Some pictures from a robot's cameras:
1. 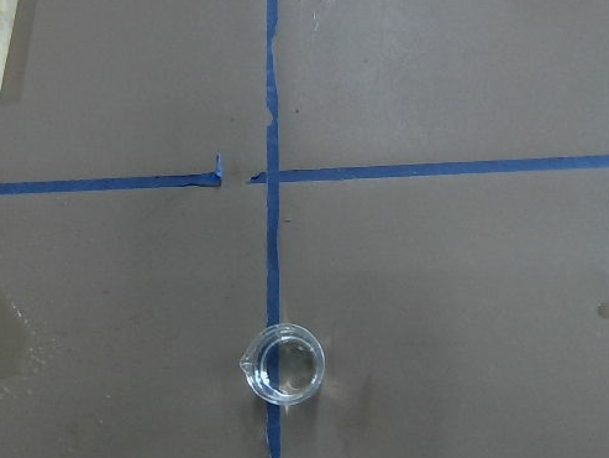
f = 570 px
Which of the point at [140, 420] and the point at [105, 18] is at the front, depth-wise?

the point at [140, 420]

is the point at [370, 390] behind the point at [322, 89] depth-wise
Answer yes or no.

no

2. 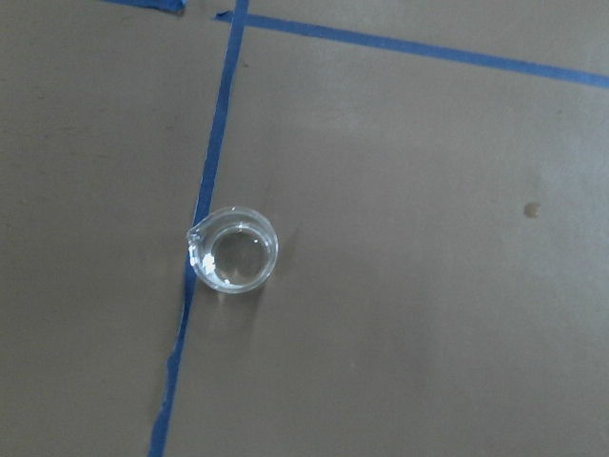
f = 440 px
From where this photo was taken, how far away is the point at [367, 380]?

30.7 cm

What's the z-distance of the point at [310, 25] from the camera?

34.4 cm

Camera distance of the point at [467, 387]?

31.2 cm

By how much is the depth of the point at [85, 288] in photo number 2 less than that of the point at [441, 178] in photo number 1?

14.9 cm

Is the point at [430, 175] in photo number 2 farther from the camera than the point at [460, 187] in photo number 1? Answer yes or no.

no

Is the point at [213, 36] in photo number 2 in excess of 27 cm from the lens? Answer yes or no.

yes

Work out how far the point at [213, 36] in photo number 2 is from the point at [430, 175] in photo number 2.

19.5 cm

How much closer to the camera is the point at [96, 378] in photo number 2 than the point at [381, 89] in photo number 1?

18.1 cm

